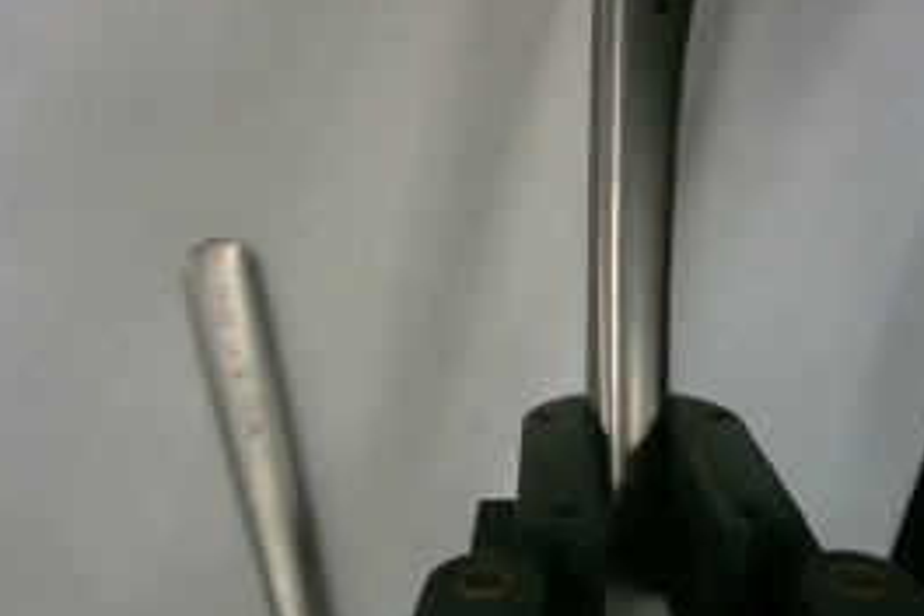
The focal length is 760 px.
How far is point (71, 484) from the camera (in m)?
0.14
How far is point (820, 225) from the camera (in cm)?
15.7
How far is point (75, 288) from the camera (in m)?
0.14
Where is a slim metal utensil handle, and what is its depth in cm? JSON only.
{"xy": [225, 295], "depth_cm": 14.4}
